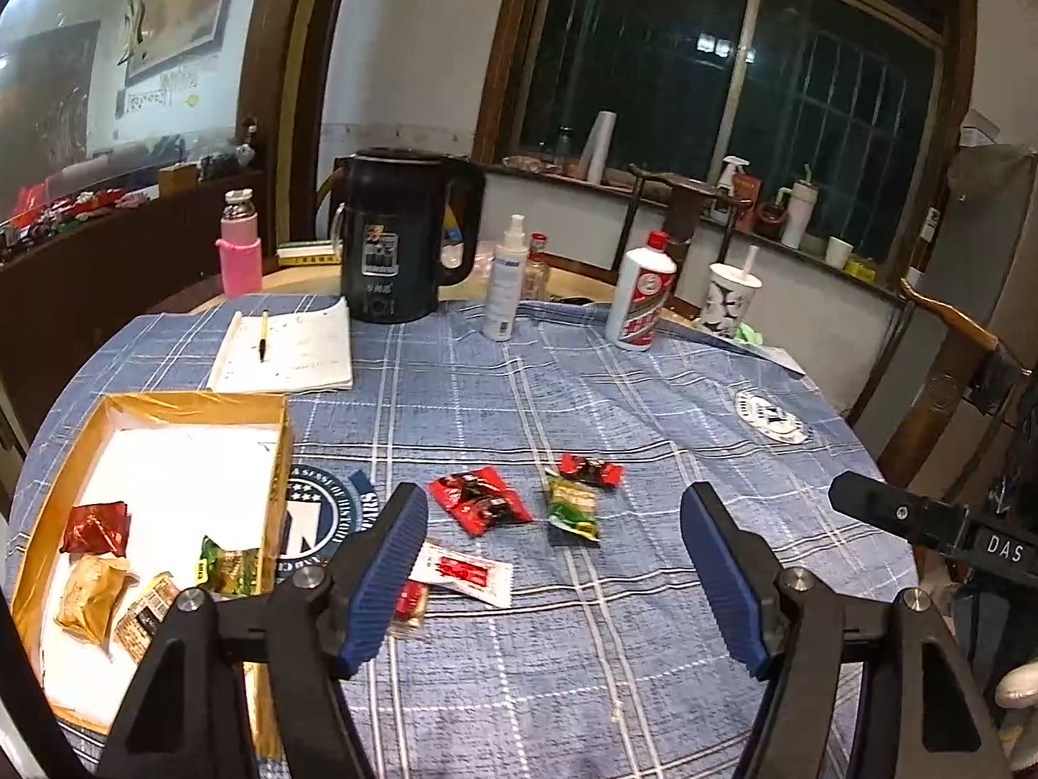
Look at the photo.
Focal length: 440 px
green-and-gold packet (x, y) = (x=230, y=568)
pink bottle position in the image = (x=238, y=245)
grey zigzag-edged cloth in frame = 0
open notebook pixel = (x=288, y=349)
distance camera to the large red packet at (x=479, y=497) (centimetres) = 35
